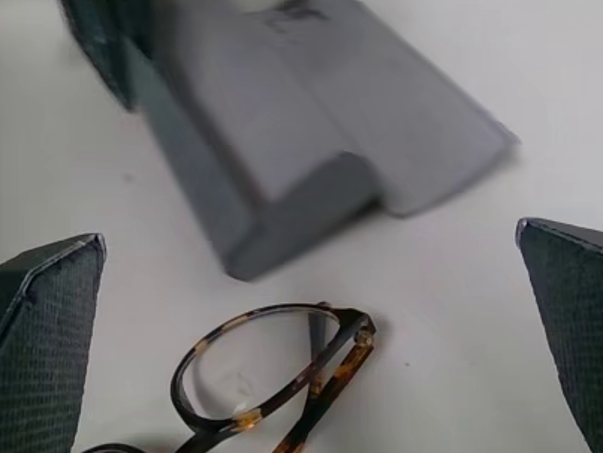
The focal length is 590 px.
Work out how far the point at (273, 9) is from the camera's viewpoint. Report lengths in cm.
Approximately 30 centimetres.
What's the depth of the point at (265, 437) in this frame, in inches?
Looks like 7 inches.
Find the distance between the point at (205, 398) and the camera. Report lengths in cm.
The camera is 18 centimetres from the point at (205, 398).
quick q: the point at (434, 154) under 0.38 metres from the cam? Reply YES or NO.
YES
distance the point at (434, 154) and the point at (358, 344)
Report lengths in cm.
I get 9 centimetres.
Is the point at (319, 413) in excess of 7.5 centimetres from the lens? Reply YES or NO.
YES
